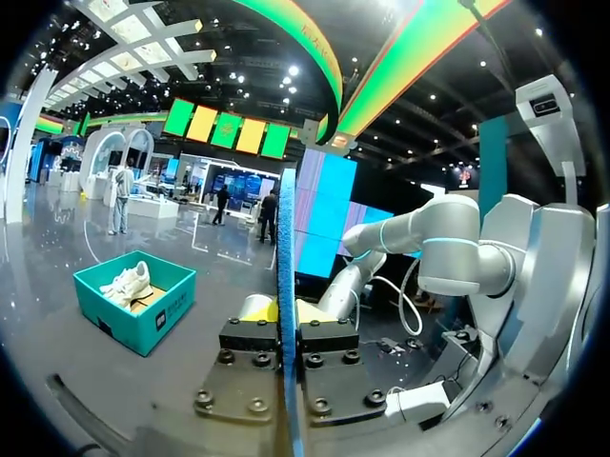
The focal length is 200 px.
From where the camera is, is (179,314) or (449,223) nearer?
(449,223)

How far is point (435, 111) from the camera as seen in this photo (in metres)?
3.73

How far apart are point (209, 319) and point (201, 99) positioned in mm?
7275

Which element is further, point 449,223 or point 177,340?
point 177,340

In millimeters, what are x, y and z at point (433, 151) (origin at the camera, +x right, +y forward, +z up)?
(4662, 5464, 2632)

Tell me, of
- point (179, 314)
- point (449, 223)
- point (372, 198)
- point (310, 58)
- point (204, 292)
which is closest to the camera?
point (449, 223)

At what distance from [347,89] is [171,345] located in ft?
18.51

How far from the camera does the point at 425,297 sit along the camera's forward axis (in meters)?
3.08

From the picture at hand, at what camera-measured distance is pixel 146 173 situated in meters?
4.69

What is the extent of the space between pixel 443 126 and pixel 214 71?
21.896ft

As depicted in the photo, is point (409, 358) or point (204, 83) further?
point (204, 83)

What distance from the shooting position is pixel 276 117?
5.96m

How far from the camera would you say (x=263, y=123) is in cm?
599.7

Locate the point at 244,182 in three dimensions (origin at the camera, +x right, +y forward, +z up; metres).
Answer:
(-1.801, 6.502, 1.536)

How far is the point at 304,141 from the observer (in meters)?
6.21

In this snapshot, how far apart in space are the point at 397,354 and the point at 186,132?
294.32 inches

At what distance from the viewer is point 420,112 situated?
402.9cm

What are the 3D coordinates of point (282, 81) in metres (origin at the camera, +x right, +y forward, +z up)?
(-0.418, 4.384, 3.954)

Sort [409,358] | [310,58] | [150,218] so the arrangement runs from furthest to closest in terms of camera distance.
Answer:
[150,218]
[310,58]
[409,358]

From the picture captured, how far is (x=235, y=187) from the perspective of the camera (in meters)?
6.50

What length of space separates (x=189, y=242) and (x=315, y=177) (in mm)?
2991

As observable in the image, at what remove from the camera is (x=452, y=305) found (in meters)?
1.78

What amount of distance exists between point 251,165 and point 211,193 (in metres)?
1.69
